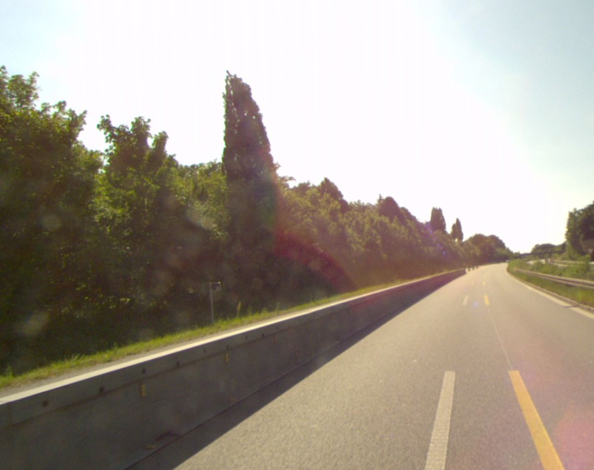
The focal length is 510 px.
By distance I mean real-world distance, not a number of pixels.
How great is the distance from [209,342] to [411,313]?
6.68 m

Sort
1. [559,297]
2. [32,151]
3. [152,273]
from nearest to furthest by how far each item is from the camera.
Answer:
[32,151]
[559,297]
[152,273]

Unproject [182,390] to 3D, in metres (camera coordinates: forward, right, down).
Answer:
(5.44, -1.01, 1.53)

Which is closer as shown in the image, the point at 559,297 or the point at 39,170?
the point at 39,170

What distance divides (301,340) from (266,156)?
3530 centimetres

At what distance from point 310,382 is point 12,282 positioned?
11.6 meters

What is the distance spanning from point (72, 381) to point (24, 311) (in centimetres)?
865

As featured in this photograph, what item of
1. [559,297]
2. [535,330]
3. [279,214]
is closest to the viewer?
[535,330]

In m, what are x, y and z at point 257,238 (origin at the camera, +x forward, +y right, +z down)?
(30.46, -1.73, 0.25)

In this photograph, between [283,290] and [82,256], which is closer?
[82,256]

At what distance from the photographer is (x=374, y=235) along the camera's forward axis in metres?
61.0

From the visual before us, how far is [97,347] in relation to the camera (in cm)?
1871

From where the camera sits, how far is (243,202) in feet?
101

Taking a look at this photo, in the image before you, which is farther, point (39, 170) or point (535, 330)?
point (39, 170)

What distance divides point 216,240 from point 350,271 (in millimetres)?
25749

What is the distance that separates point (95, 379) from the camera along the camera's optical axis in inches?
372

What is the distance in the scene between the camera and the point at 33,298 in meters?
16.7

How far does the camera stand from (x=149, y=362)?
1068 cm

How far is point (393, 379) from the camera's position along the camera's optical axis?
7.28 metres

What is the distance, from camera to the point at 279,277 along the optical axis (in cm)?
3298

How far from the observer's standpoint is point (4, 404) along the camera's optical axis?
816 cm

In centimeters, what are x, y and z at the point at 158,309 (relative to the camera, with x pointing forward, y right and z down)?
(2363, -519, 315)

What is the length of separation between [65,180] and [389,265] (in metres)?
53.3
